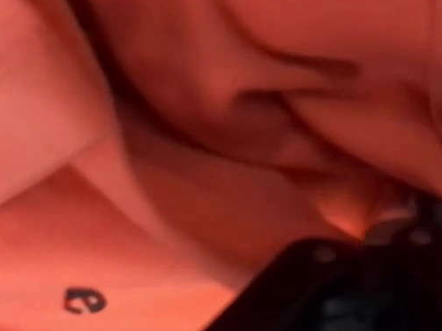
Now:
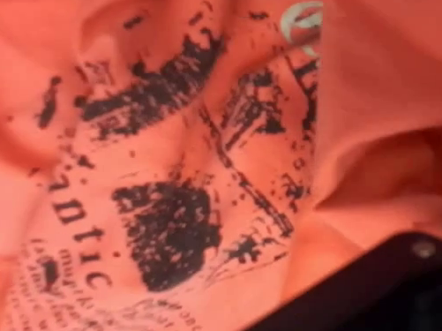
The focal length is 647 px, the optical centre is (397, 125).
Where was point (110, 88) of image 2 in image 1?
out of view
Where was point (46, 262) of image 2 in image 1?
out of view
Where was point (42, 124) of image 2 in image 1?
out of view
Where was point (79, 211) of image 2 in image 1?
out of view
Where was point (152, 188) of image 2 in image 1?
out of view
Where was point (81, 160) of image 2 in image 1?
out of view
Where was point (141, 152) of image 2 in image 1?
out of view
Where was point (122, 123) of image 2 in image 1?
out of view
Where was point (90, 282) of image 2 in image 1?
out of view
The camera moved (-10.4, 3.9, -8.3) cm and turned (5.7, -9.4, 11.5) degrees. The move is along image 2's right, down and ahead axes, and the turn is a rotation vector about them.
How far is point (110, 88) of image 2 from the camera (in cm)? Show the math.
In image 1: out of view, so can't triangulate
Estimated depth ≈ 20.7 cm
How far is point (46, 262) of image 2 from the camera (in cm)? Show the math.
In image 1: out of view, so can't triangulate
Estimated depth ≈ 23.4 cm
